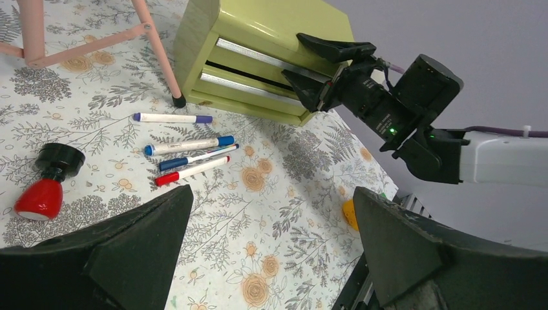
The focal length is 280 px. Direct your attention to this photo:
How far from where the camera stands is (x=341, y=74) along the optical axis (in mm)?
394

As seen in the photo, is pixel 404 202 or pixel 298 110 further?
pixel 404 202

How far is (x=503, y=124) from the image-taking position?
1.893 ft

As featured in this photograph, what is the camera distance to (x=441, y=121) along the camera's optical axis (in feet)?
2.101

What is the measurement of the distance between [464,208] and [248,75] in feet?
2.048

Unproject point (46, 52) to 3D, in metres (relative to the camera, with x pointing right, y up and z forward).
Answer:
(-0.317, 0.146, 0.381)

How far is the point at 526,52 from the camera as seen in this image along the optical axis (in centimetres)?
51.7

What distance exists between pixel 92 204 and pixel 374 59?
1.423 ft

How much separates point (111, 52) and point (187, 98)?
0.451 feet

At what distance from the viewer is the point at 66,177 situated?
0.318 meters

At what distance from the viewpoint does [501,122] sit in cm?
57.8

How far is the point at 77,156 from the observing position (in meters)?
0.305

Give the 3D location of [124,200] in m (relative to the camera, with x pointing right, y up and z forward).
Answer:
(-0.186, -0.052, 0.340)

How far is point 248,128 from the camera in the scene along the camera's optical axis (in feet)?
1.725

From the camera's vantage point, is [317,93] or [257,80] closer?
[317,93]

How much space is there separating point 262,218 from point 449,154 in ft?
0.907

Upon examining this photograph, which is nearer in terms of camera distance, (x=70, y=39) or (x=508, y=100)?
(x=70, y=39)
